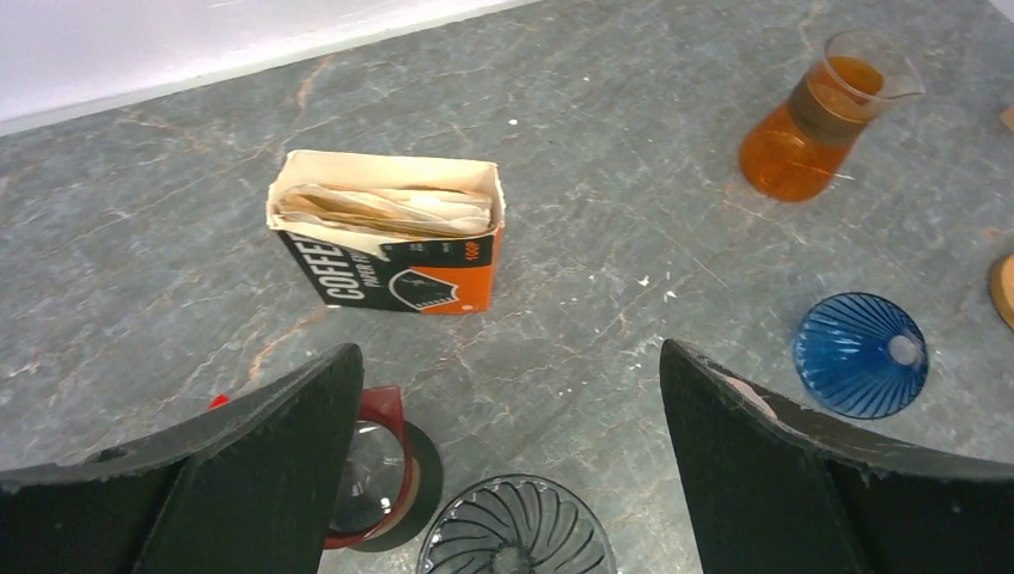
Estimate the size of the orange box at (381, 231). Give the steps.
Physical size ~ 13.5 cm
Opposite edges: (268, 225), (498, 239)
Size in pixels = sqrt((498 - 268)**2 + (239 - 225)**2) = 230 px
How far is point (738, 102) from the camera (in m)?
0.54
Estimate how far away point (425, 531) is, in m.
0.36
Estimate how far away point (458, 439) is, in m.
0.39
